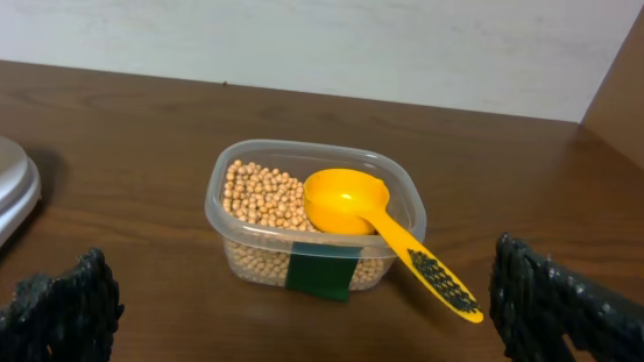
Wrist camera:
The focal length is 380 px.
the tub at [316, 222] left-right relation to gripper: right
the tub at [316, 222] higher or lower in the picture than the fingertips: higher
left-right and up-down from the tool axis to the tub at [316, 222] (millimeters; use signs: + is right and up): [16, -94]
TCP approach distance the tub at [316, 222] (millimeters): 161
